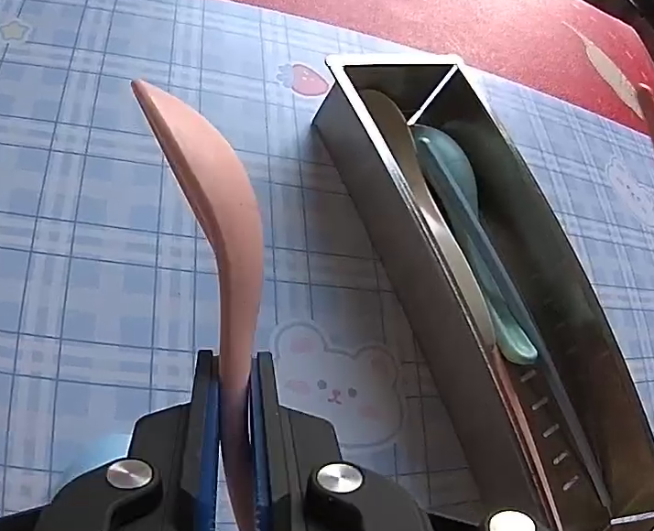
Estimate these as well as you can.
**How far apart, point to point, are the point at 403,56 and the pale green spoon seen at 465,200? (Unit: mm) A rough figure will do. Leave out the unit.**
82

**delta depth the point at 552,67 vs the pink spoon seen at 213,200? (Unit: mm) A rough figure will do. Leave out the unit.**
336

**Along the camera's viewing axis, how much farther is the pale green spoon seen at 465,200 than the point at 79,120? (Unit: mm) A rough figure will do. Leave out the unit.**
48

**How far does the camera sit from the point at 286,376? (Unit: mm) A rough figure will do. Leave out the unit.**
223

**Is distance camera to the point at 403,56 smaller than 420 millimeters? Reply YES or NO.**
YES

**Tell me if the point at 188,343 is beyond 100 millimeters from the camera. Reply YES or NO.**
YES

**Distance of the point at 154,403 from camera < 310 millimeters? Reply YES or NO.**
YES

